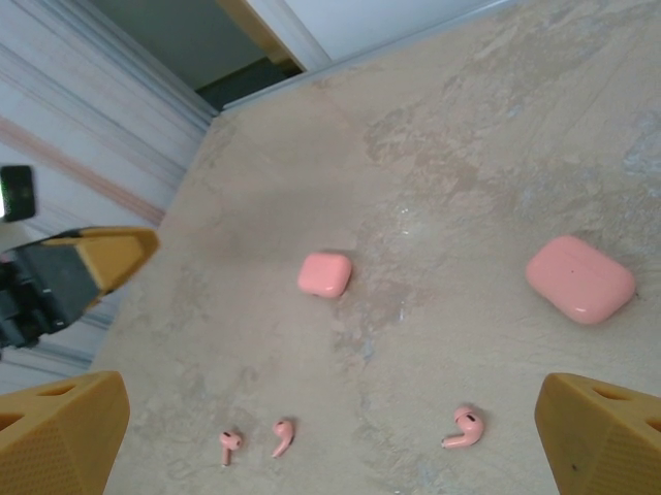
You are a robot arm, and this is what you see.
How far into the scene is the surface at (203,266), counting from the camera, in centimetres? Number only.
59.6
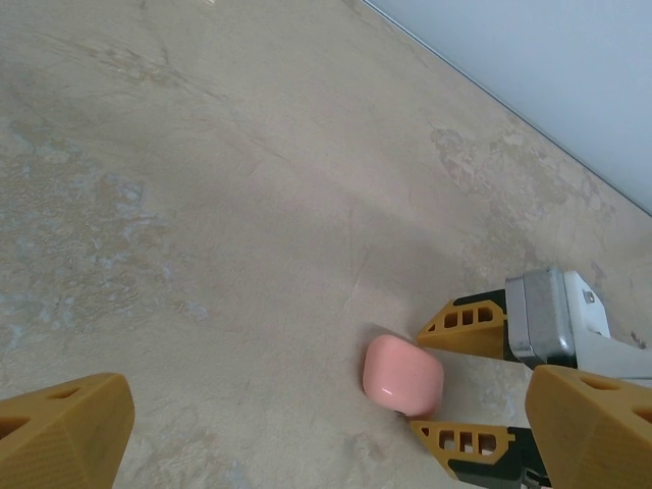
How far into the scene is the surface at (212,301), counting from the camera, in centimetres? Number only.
22.8
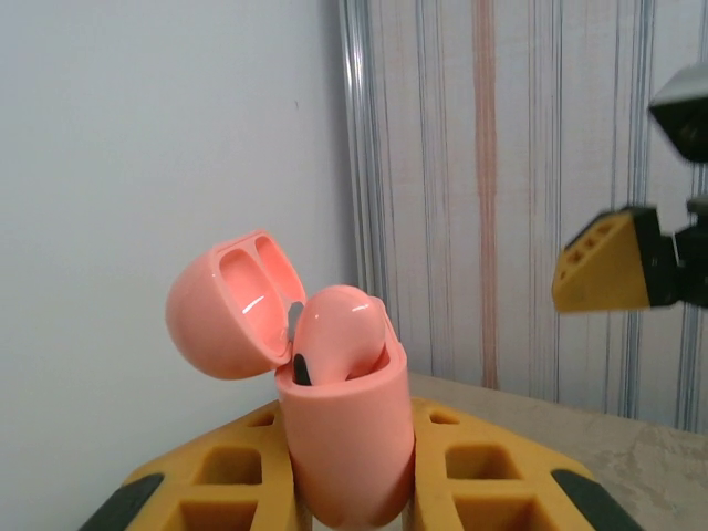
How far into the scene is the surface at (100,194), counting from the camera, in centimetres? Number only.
53.8
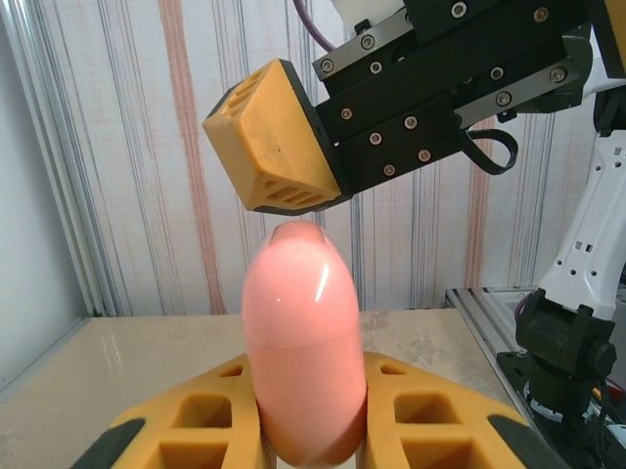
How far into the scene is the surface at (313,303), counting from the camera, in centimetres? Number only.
6.1
